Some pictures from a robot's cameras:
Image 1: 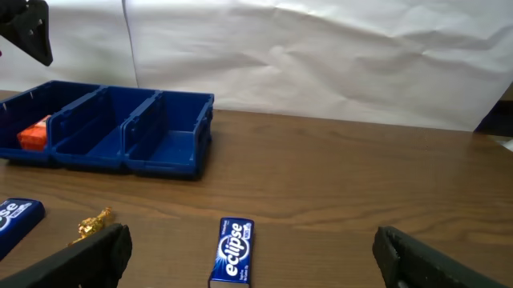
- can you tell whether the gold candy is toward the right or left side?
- Left.
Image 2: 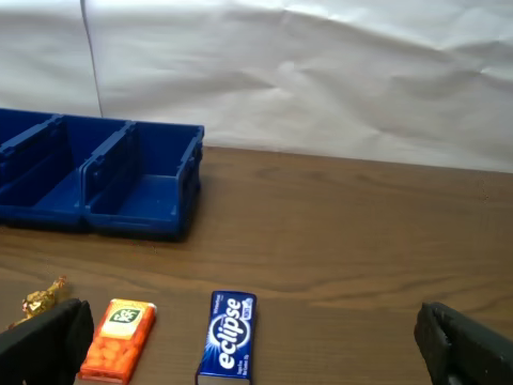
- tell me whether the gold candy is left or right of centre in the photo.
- Left.
